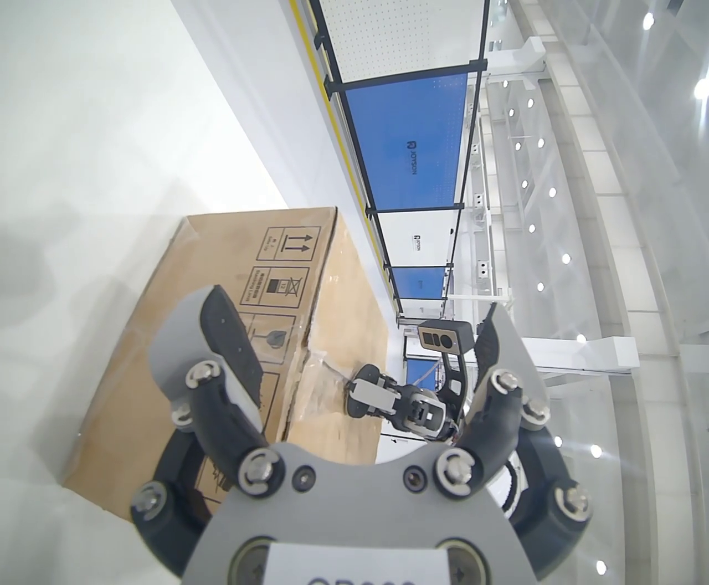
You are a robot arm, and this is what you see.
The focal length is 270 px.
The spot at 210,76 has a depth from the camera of 28cm.
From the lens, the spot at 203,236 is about 23cm away.
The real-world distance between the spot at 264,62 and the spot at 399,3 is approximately 92cm.
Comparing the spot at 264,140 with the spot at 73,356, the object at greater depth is the spot at 264,140.
